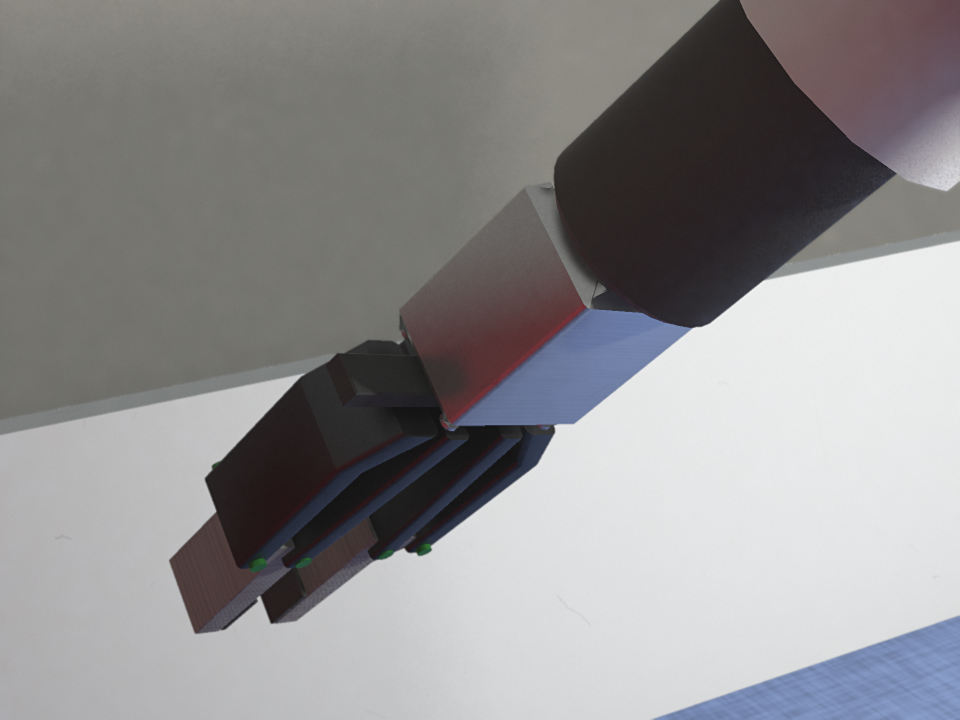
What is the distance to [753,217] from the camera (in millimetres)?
317

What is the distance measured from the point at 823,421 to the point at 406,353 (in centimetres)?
58.4

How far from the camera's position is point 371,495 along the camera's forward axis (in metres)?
0.39

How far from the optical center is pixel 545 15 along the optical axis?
2.57 meters

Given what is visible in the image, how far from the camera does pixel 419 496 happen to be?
1.354 feet

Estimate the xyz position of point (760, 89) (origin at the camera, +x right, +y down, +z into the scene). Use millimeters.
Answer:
(55, -53, 304)

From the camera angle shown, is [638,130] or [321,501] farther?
[321,501]

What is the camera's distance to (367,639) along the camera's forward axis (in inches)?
32.06

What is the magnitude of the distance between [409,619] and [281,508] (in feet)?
1.49

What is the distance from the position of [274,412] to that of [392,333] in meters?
2.27

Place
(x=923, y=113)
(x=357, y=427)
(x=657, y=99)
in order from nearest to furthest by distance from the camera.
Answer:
1. (x=923, y=113)
2. (x=657, y=99)
3. (x=357, y=427)

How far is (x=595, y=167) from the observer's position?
13.04 inches

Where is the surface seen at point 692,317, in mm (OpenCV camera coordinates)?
(46, -9, 340)

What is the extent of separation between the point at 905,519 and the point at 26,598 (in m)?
0.54

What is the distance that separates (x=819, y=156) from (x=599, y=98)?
7.798 feet

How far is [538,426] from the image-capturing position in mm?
393

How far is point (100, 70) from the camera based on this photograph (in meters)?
2.37

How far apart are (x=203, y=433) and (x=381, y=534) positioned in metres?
0.33

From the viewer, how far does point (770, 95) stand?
30.3cm

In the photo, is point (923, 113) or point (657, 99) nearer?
point (923, 113)

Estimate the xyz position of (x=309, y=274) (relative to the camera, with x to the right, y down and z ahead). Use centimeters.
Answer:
(-28.0, -14.0, 256.8)

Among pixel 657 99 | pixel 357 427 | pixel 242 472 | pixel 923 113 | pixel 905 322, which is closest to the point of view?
pixel 923 113
